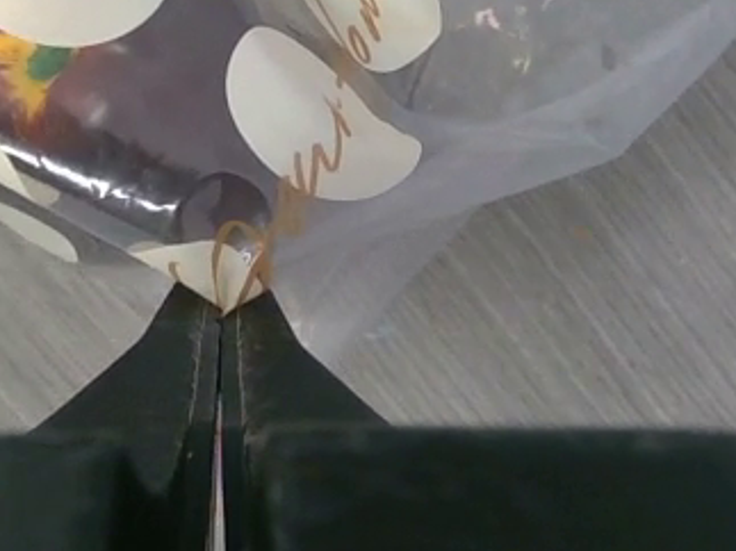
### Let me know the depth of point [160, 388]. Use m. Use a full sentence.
From the lens, point [160, 388] is about 0.093 m away.

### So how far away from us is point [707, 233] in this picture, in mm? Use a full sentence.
Point [707, 233] is at a depth of 227 mm.

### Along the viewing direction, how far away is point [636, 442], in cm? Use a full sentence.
Relative to the camera, point [636, 442] sits at a depth of 3.8 cm.

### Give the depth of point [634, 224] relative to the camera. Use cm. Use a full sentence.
The depth of point [634, 224] is 22.6 cm.

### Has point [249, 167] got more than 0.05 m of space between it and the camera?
Yes.

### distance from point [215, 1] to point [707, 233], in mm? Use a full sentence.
Going straight from point [215, 1] to point [707, 233] covers 146 mm.

